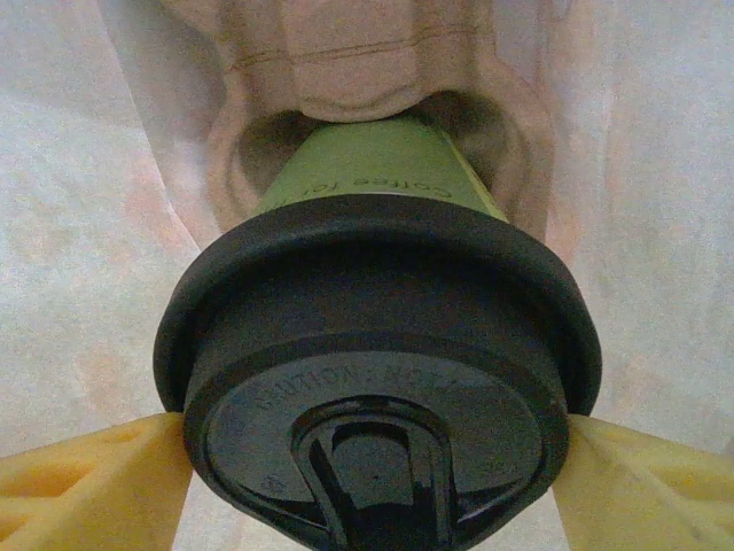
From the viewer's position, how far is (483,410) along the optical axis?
0.246 ft

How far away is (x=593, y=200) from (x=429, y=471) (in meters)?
0.146

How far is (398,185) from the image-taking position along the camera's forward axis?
0.095 meters

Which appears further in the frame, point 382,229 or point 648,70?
point 648,70

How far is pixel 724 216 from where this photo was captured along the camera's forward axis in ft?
0.603

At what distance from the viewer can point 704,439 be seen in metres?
0.270

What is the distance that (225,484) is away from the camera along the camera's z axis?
93 millimetres

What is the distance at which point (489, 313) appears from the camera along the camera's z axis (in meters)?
0.074

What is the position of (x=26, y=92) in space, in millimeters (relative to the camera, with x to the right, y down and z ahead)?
(-127, -69, 167)

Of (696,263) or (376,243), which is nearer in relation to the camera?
(376,243)

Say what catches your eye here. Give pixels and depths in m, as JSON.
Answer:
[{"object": "takeout coffee", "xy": [373, 333], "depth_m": 0.067}, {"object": "cardboard cup carrier", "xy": [367, 57], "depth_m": 0.122}]

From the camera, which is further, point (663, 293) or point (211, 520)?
point (211, 520)

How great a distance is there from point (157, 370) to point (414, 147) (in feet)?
0.263

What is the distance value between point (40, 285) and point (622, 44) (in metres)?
0.284

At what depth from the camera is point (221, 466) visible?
0.291ft

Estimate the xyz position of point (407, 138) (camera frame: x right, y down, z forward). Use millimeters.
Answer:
(12, -37, 121)

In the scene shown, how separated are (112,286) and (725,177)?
28.1 cm

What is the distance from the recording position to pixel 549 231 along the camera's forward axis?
193 mm
